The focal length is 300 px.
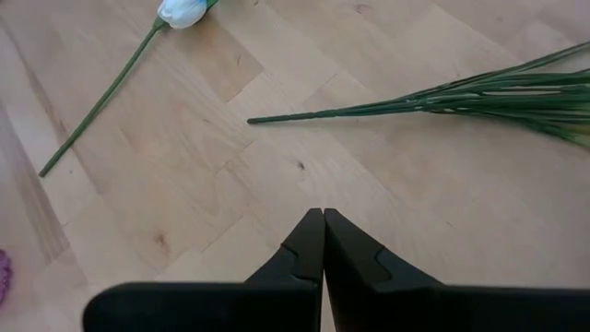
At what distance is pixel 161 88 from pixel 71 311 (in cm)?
20.8

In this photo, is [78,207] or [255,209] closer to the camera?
[255,209]

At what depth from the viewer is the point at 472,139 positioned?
0.707ft

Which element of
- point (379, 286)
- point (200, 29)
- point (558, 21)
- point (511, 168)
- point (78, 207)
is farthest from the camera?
point (200, 29)

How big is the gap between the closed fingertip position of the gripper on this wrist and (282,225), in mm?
123

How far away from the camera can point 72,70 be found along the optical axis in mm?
320

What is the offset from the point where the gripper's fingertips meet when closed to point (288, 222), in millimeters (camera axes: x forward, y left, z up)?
(118, 16, -24)

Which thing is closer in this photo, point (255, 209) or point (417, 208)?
point (417, 208)

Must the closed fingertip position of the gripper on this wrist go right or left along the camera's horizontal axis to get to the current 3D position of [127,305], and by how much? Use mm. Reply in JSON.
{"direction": "left", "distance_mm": 30}

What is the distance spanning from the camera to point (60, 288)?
0.831ft

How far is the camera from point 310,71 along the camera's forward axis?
258 millimetres

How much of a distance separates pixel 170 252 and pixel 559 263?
273 millimetres

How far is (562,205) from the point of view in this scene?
0.633 feet

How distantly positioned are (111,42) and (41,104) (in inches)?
3.88

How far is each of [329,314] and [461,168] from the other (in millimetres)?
138

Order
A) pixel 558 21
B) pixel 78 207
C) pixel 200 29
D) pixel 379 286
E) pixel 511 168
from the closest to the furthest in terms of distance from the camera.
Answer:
pixel 379 286, pixel 511 168, pixel 558 21, pixel 78 207, pixel 200 29

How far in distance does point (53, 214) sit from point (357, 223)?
27.7 centimetres

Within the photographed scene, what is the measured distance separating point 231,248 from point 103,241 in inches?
4.71

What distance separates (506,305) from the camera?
1.38 inches

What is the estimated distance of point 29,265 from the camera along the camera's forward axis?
0.265 m

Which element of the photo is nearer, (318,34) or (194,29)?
(318,34)

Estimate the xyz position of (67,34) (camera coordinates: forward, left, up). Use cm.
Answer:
(33.7, 26.0, 15.1)

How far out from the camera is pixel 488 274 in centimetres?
19.1

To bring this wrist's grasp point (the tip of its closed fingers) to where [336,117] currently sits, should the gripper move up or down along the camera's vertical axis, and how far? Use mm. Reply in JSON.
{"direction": "up", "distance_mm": 58}

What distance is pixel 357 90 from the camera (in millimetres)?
245

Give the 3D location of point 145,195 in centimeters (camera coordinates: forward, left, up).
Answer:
(26.0, 13.2, -2.5)

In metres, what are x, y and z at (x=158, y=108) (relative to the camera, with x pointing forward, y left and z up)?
(0.282, 0.131, 0.055)
